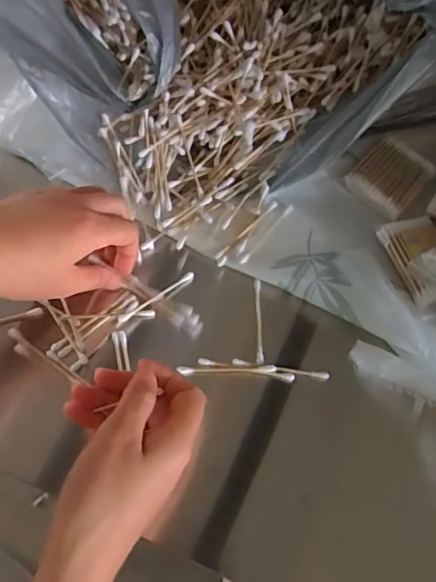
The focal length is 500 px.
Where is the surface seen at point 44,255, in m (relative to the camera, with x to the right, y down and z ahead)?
(-0.108, -0.022, 0.311)

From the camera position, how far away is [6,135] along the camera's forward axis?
1.396ft

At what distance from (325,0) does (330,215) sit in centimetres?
19.2

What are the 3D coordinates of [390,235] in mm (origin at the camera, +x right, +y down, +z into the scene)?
(138, -45, 403)

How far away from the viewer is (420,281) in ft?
1.235

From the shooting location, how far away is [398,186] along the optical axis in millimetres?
445

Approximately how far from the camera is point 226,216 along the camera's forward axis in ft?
1.352

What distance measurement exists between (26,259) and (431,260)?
28.8 cm

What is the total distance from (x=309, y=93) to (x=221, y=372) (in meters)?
0.246

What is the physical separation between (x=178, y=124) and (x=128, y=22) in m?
0.117

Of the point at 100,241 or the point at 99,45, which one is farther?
the point at 99,45

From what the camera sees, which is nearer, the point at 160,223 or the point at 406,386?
the point at 406,386

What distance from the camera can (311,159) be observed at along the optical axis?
1.336ft

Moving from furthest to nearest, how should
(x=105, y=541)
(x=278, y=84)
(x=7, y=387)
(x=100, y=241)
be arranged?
(x=7, y=387), (x=278, y=84), (x=100, y=241), (x=105, y=541)

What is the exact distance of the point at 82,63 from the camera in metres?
0.367

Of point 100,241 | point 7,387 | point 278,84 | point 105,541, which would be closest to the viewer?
point 105,541

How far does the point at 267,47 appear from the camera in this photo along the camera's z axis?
40.7cm

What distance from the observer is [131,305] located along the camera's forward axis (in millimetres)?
387

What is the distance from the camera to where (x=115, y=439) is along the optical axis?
26.0cm

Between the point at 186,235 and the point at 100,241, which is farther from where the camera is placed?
the point at 186,235

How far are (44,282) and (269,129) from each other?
0.225 meters

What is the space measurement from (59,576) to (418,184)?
1.318ft

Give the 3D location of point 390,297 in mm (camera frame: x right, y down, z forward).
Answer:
(127, 5, 368)
